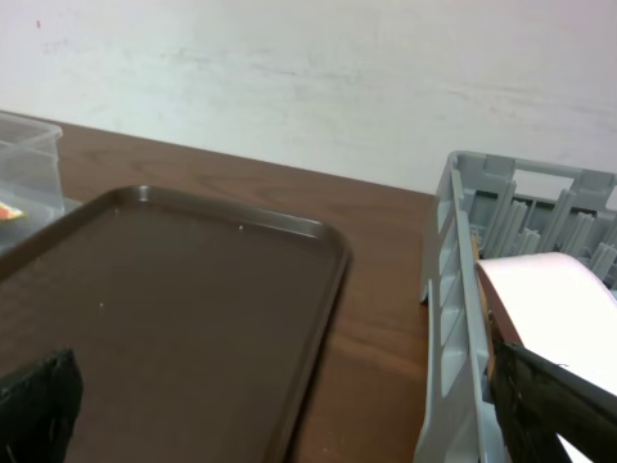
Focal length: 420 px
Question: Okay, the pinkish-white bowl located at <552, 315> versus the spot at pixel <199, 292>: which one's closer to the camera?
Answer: The pinkish-white bowl located at <552, 315>.

